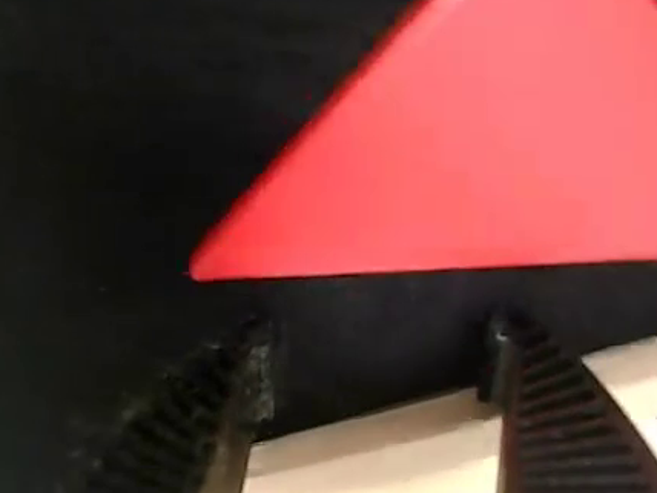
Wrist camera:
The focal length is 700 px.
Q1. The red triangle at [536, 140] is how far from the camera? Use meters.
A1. 0.099 m

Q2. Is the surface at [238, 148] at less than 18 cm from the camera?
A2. yes

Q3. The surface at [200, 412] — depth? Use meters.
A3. 0.102 m

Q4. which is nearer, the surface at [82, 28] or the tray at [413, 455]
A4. the surface at [82, 28]

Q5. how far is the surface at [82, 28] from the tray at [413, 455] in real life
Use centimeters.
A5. 9.0 cm

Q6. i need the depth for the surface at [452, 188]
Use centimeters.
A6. 10.3 cm

